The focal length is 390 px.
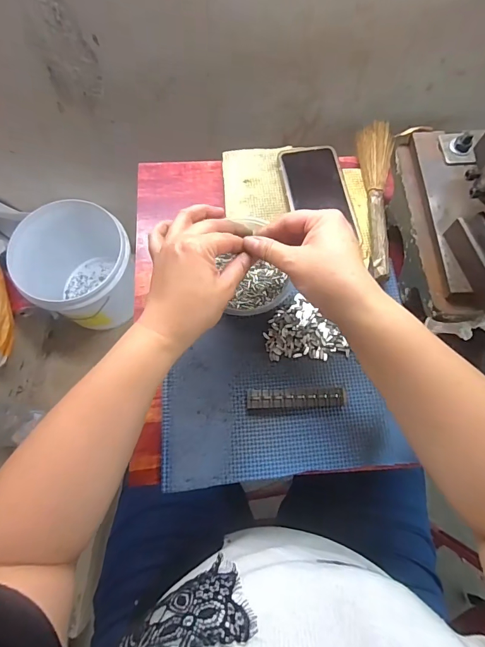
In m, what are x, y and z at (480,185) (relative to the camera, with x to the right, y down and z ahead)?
(0.218, -0.126, 0.353)

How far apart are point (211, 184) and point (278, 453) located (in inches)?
13.64

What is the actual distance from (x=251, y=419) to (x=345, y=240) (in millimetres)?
204

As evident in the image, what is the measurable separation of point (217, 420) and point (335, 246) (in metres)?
0.212

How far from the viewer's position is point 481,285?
365mm

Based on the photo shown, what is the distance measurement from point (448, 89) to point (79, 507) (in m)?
0.711

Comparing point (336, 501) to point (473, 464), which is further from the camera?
point (336, 501)

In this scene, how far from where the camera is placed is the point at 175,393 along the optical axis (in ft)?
1.348

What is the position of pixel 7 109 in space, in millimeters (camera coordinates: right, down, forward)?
(-438, -398, 719)

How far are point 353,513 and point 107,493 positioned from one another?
39.5 centimetres

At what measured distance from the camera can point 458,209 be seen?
39.7cm

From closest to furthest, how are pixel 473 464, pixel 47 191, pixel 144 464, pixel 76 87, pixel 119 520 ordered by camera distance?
pixel 473 464 < pixel 144 464 < pixel 119 520 < pixel 76 87 < pixel 47 191

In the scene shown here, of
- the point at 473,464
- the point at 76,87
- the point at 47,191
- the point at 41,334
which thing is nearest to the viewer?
the point at 473,464

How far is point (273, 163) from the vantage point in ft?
1.681

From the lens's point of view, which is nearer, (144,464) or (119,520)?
(144,464)

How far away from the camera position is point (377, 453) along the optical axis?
0.394 m

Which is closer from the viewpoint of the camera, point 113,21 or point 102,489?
point 102,489

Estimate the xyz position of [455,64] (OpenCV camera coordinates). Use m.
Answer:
(0.300, -0.364, 0.543)

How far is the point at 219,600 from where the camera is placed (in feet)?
0.819

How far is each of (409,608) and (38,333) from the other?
109.8 cm

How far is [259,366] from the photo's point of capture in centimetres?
41.9

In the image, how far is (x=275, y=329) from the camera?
431 mm

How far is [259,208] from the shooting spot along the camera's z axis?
1.603 feet
